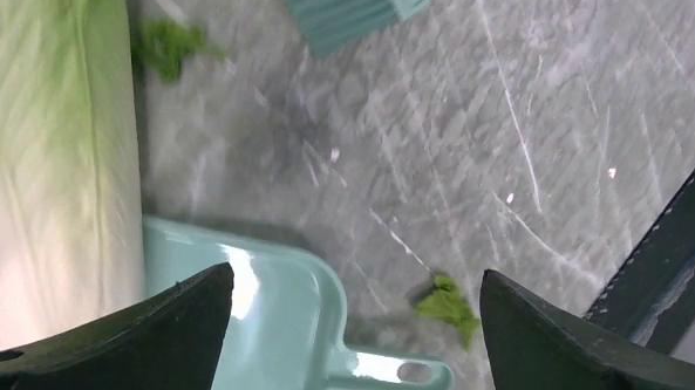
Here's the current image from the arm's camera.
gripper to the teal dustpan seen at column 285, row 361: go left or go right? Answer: left
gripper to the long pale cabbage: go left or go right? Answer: left
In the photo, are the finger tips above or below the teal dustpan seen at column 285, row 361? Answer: above
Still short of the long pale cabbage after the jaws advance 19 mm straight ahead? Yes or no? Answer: yes
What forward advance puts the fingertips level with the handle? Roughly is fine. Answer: about 31 mm
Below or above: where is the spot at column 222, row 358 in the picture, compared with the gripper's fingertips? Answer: below
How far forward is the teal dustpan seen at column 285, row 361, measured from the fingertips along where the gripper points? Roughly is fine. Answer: about 41 mm
